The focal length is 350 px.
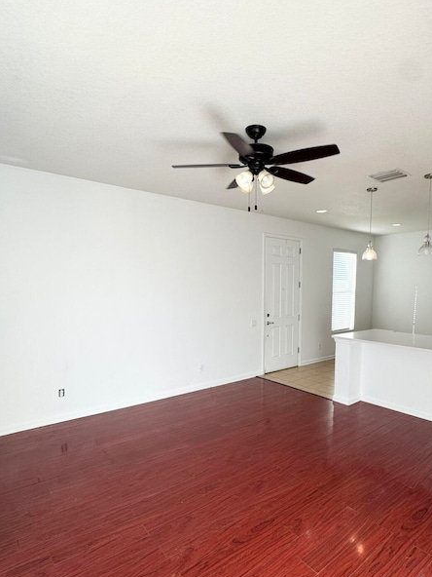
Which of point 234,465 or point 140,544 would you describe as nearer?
point 140,544

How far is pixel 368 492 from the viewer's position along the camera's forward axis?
2576 mm

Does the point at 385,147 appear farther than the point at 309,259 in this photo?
No

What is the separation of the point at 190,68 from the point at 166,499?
9.76 feet

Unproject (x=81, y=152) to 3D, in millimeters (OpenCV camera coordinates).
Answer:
(-1253, -1265, 3588)

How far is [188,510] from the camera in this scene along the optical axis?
2.51 meters

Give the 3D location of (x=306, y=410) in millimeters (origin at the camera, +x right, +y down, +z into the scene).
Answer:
(1207, 1632, 4418)

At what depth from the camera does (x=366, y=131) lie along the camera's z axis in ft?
9.27

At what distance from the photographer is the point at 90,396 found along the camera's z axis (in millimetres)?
4508

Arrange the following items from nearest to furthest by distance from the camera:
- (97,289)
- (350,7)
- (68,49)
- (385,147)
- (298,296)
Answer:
(350,7)
(68,49)
(385,147)
(97,289)
(298,296)

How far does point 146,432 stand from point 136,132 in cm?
304

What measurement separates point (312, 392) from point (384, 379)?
3.64 ft

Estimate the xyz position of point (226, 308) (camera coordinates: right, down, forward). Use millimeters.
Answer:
(194, 349, 5691)

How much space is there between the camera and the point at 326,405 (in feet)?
15.0

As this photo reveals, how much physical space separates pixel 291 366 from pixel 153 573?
5084 millimetres

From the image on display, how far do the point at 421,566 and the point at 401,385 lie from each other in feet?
9.20

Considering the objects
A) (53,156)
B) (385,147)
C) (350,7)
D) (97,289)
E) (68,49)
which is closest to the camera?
(350,7)

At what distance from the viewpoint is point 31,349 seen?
4148 mm

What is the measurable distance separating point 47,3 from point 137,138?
4.71ft

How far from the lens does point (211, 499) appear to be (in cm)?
263

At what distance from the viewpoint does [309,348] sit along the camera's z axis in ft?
22.9

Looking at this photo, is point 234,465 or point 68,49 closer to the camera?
point 68,49

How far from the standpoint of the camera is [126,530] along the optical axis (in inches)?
91.9
